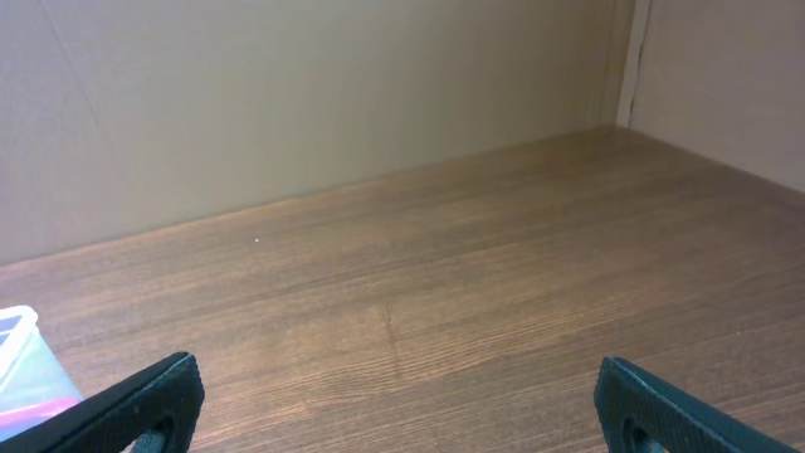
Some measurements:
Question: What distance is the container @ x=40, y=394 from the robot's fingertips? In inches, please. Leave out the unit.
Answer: 12.8

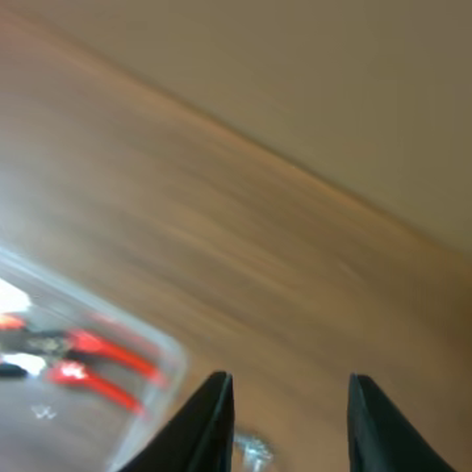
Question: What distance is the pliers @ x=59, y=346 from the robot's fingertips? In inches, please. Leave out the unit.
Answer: 15.8

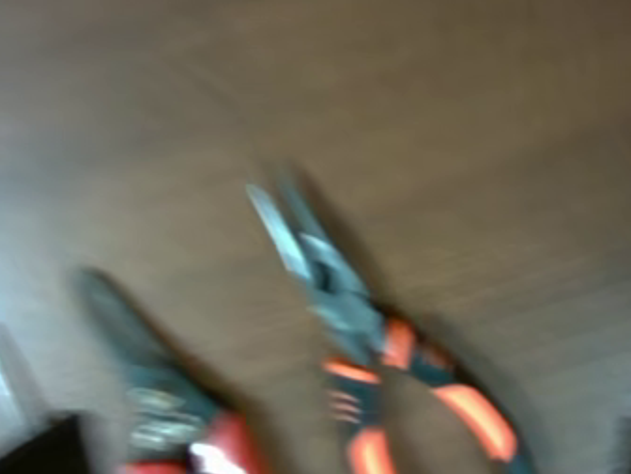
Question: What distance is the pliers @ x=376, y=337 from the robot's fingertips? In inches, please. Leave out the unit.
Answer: 5.4

